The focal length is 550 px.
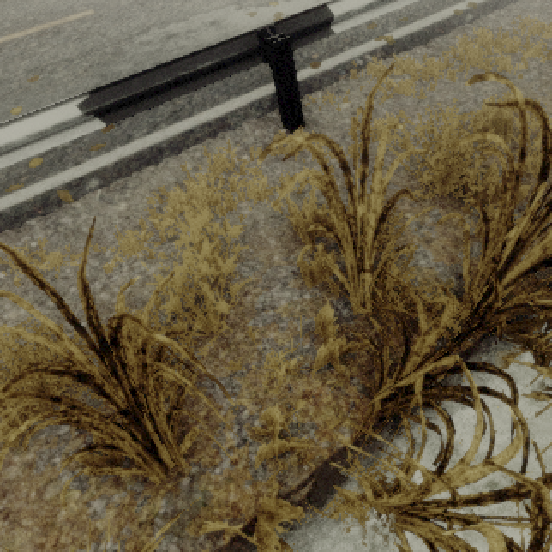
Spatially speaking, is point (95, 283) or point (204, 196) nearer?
point (95, 283)

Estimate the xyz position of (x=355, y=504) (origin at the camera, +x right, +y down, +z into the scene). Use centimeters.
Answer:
(45, 129, 295)

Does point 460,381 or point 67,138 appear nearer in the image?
point 460,381

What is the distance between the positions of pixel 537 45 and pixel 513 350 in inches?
166

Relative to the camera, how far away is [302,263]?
395 centimetres

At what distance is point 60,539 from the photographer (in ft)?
10.1

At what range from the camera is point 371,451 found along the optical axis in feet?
10.8

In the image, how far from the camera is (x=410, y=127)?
5485 mm

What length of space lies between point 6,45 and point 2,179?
10.5 feet

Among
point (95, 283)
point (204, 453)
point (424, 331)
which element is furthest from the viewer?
point (95, 283)

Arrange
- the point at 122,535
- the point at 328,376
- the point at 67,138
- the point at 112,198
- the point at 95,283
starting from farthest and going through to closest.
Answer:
the point at 112,198 → the point at 67,138 → the point at 95,283 → the point at 328,376 → the point at 122,535

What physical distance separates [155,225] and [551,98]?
413 centimetres

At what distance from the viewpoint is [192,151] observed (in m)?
5.72

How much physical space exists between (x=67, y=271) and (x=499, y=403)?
138 inches

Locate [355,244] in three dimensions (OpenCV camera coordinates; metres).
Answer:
(0.51, -0.19, 3.37)

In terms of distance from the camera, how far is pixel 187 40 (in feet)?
24.0

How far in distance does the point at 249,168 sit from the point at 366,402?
270cm

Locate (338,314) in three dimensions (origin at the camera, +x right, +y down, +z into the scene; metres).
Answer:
(0.46, 0.28, 3.85)

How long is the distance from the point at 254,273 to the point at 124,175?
1.97 meters

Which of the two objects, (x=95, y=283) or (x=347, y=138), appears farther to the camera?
(x=347, y=138)

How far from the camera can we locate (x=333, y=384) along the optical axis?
349 cm

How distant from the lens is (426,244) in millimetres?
4204

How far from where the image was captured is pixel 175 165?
5.59m
